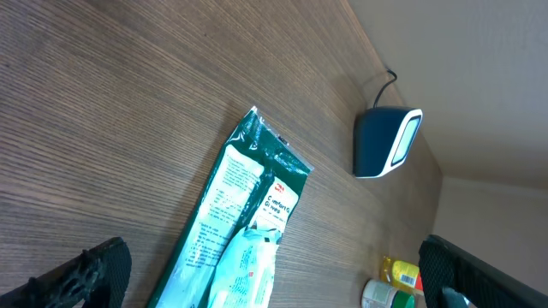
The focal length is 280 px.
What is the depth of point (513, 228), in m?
0.854
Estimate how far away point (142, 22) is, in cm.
20.8
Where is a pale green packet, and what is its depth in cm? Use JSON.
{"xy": [259, 171], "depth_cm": 29.4}
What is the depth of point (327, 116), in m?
0.404
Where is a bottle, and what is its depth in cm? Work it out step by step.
Pixel: (383, 296)
Edges: (363, 293), (408, 293)
Apparent size = 408 − 363 = 45 px
Physical size ≈ 8.3 cm
Distance from the camera = focal length × physical size / apparent size = 280 × 8.3 / 45 = 51.6 cm
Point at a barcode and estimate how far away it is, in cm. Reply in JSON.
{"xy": [408, 281], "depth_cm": 58.5}
